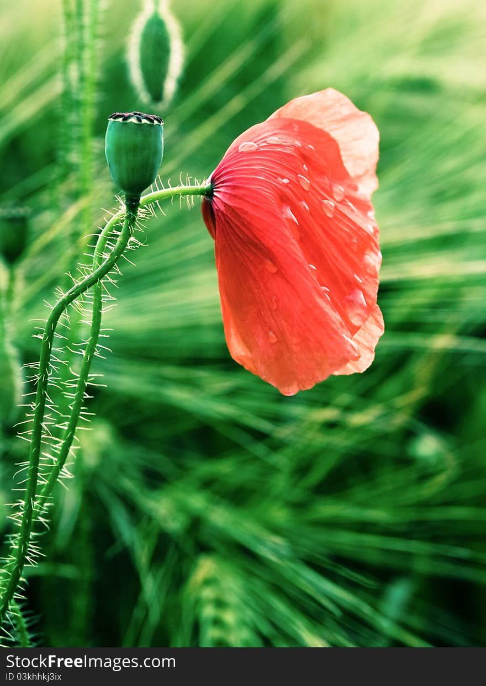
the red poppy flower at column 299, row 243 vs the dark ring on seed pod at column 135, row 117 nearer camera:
the dark ring on seed pod
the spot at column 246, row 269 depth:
241 mm
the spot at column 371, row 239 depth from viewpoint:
257 mm
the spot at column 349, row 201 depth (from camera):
259 mm
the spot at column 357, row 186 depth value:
263 mm
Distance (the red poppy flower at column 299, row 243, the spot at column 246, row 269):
15 mm
